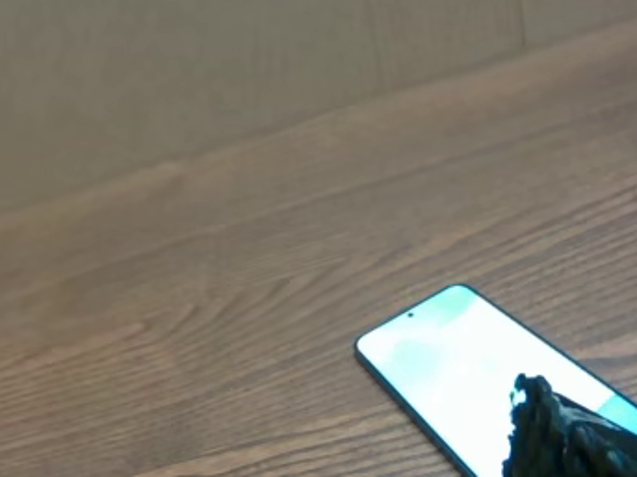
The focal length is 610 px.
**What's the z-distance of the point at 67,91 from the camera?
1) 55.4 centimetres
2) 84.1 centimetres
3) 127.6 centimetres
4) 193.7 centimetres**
1

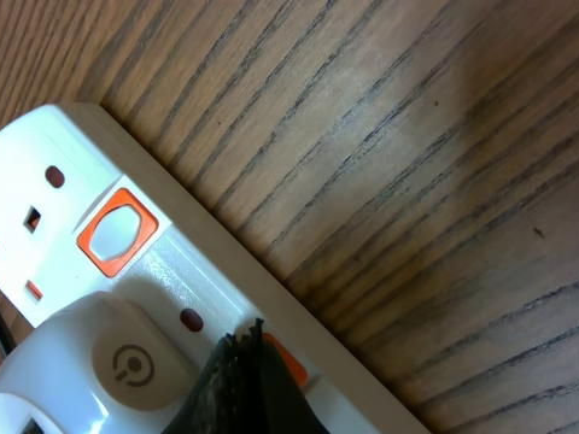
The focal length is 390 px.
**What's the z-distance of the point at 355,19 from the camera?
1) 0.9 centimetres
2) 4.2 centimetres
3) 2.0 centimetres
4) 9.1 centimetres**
4

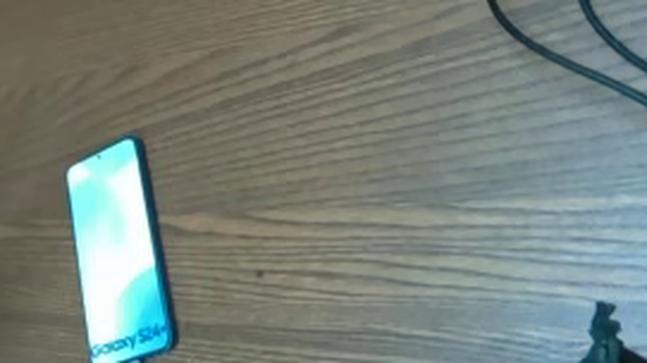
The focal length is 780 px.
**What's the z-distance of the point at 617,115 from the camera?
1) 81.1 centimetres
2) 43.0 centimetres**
2

